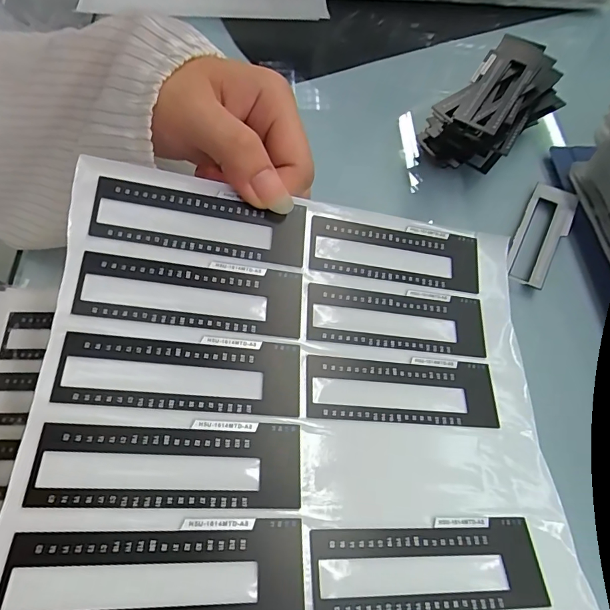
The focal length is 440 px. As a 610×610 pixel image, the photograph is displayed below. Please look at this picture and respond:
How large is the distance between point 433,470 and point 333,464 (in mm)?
41

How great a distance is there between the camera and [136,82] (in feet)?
0.621

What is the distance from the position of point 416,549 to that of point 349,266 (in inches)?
4.53

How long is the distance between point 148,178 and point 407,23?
1.121 feet

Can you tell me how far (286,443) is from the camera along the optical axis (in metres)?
0.165

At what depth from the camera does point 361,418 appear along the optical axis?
178 mm

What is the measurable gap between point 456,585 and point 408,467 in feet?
0.134

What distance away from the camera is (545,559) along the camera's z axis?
0.167 metres

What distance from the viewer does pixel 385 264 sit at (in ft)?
0.676

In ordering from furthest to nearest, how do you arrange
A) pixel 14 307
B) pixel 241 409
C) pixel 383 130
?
pixel 383 130
pixel 14 307
pixel 241 409

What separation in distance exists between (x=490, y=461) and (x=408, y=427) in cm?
3.7

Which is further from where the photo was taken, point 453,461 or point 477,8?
point 477,8

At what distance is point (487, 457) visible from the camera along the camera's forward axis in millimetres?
184

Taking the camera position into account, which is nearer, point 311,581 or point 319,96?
point 311,581

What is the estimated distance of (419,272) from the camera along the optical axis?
211 mm

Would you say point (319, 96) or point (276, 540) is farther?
point (319, 96)

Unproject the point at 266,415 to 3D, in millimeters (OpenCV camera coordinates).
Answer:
(-15, 42, 168)

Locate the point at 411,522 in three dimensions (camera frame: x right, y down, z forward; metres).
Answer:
(0.039, 0.080, 0.162)

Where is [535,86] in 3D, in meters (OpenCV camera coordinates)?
(0.148, -0.140, 0.284)

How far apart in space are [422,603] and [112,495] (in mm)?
108

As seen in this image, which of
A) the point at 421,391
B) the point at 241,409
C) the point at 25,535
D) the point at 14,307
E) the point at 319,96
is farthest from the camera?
the point at 319,96

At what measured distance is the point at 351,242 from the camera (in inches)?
8.01

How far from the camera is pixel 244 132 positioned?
182mm
